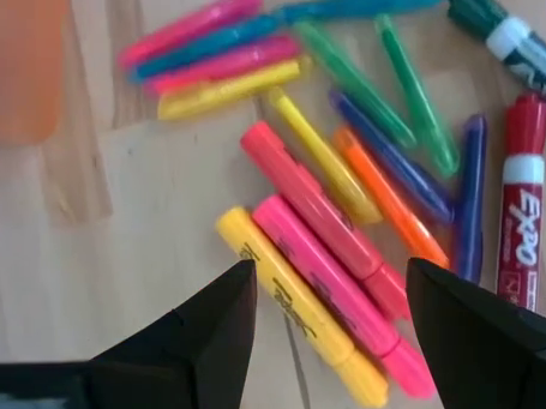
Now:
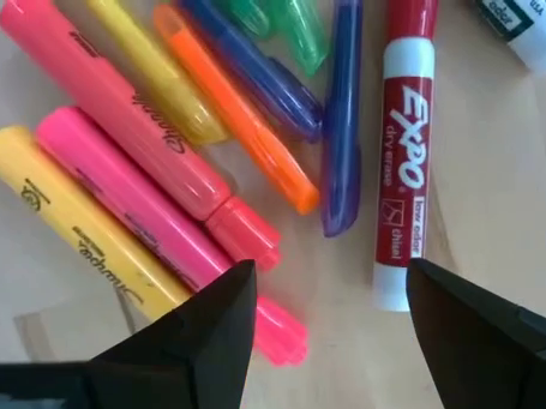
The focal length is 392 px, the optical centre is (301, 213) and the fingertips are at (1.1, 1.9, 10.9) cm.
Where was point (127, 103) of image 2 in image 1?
[317, 195]
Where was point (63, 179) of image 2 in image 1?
[268, 245]
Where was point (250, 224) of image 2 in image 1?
[397, 284]
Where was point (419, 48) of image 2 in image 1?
[532, 162]
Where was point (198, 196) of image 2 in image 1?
[362, 261]
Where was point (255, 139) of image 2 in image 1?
[402, 222]
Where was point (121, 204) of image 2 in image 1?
[307, 265]
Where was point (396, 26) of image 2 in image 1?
[513, 145]
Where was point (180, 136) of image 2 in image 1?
[350, 218]
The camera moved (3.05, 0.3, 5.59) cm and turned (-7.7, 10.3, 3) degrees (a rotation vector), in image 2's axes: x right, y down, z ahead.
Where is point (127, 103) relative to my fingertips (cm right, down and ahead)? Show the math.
Same point in image 1: (317, 195)
Lens distortion: small
Without the rotation = (317, 195) rotated by (7.7, -10.3, -3) degrees = (243, 142)
Disparity in x = 243 - 127 = 116 px
Pixels from centre = 243 - 301 = -58 px
Depth = (focal length * move right - pixels from centre * move ahead) / disparity = (392 * 3.05 - (-58) * 5.59) / 116 = (1195.6 - (-324.22)) / 116 = 1519.82 / 116 = 13.1 cm
Right of the camera = (x - centre x) * depth / focal length = (127 - 301) * 13.1 / 392 = -5.8 cm
Down from the camera = (y - centre y) * depth / focal length = (103 - 213) * 13.1 / 392 = -3.7 cm
Offset = (right, down, depth) - fingertips = (-5.8, -3.7, 13.1) - (1.1, 1.9, 10.9) = (-6.9, -5.6, 2.2) cm
Would closing now pinch that exact spot? no
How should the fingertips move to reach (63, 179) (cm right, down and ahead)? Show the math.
Same point in image 1: (268, 245)
Lens distortion: small
Without the rotation = (268, 245) rotated by (7.7, -10.3, -3) degrees = (196, 196)
Disparity in x = 196 - 63 = 133 px
Pixels from centre = 196 - 301 = -105 px
Depth = (focal length * move right - pixels from centre * move ahead) / disparity = (392 * 3.05 - (-105) * 5.59) / 133 = (1195.6 - (-586.95)) / 133 = 1782.55 / 133 = 13.4 cm
Right of the camera = (x - centre x) * depth / focal length = (63 - 301) * 13.4 / 392 = -8.1 cm
Down from the camera = (y - centre y) * depth / focal length = (179 - 213) * 13.4 / 392 = -1.2 cm
Offset = (right, down, depth) - fingertips = (-8.1, -1.2, 13.4) - (1.1, 1.9, 10.9) = (-9.2, -3.1, 2.5) cm
Would closing now pinch that exact spot? no
